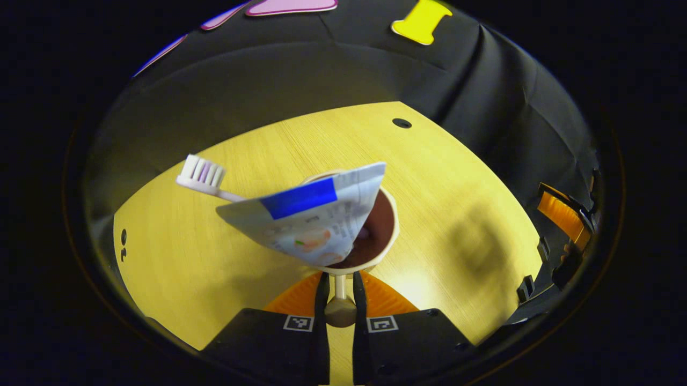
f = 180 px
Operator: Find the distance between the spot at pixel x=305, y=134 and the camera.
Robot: It's roughly 329 millimetres from the lens.
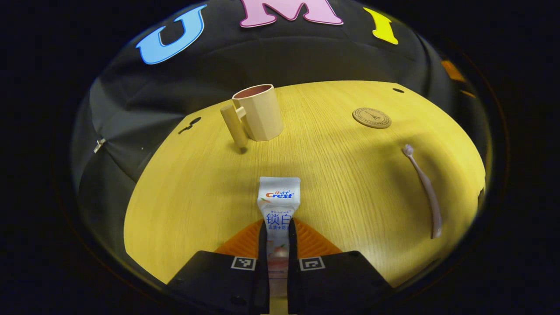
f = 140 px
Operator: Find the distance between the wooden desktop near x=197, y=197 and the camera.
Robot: It's roughly 197 millimetres from the lens.
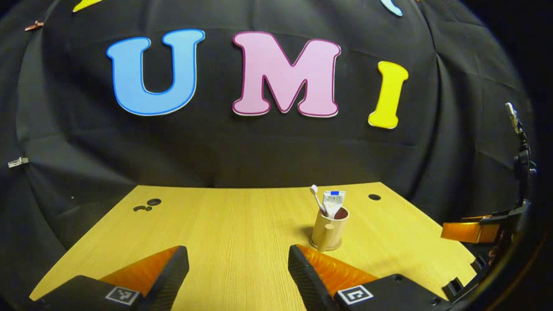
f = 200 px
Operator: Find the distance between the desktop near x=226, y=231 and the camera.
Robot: It's roughly 481 millimetres from the lens.
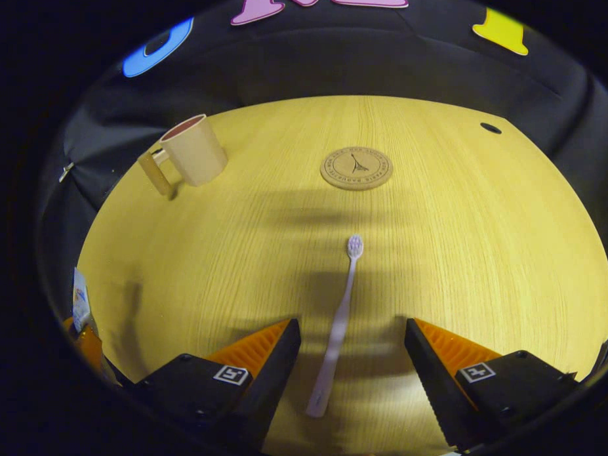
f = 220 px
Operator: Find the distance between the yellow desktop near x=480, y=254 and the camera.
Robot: It's roughly 154 millimetres from the lens.
